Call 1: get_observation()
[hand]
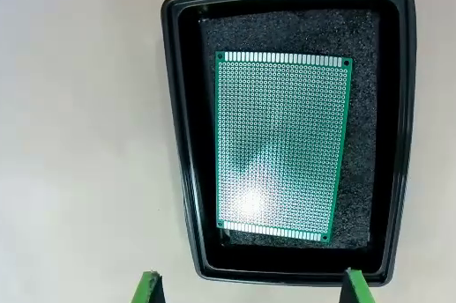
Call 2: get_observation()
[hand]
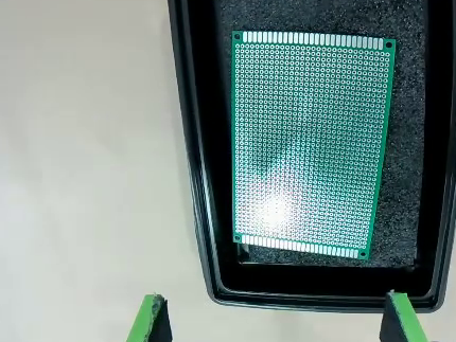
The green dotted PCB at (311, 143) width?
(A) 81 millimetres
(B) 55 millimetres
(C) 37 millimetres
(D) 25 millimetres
A
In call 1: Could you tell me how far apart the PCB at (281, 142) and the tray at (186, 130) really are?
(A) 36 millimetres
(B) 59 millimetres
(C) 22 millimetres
B
